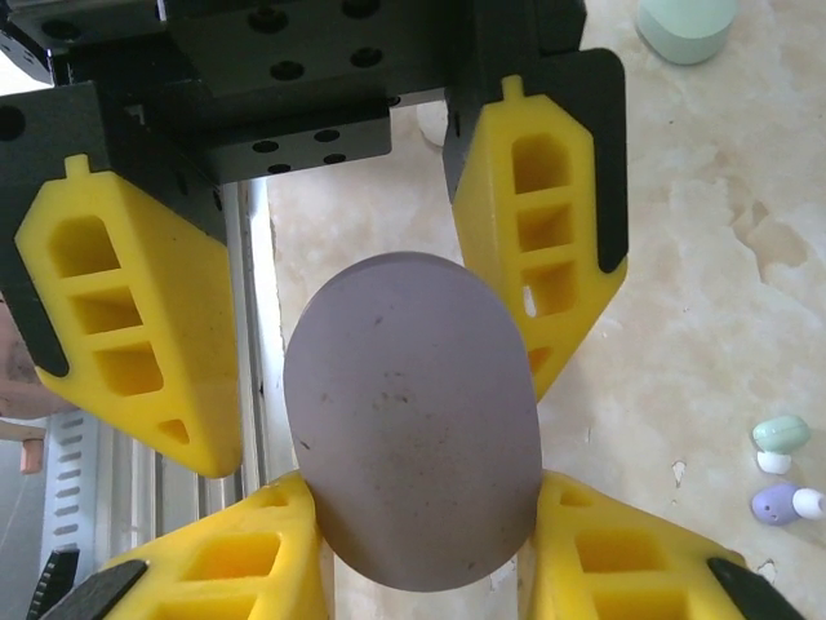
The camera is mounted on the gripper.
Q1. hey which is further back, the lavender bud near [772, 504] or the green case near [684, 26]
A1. The green case.

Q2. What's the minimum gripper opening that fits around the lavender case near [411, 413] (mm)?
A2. 39 mm.

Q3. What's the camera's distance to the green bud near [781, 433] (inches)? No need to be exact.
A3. 9 in.

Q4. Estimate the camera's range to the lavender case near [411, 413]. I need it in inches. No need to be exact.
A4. 3 in.

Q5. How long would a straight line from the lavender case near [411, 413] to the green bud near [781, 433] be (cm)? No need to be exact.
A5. 22 cm.

